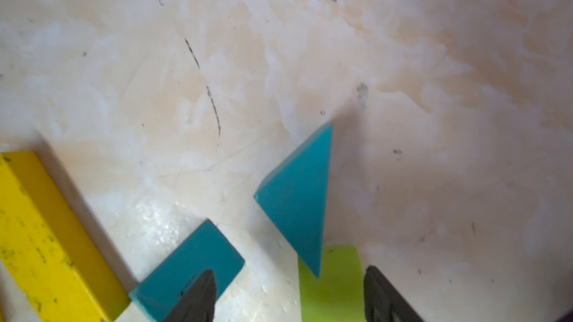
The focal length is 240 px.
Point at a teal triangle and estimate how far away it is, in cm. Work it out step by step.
Location: (297, 199)
Edges: (254, 195), (326, 201)
Size in the image = sqrt((326 - 254)^2 + (201 - 195)^2) = 72 px
Physical size: about 2.7 cm
Distance = focal length * physical size / size in the image = 240 * 2.7 / 72 = 9.0 cm
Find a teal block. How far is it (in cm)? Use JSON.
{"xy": [190, 271], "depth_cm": 11.0}
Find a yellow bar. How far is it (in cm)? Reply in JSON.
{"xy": [38, 244], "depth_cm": 11.1}
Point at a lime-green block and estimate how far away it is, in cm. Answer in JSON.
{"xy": [335, 288], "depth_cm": 10.6}
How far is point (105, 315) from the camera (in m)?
0.11
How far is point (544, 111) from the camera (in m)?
0.12
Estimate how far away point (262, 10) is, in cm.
11.7
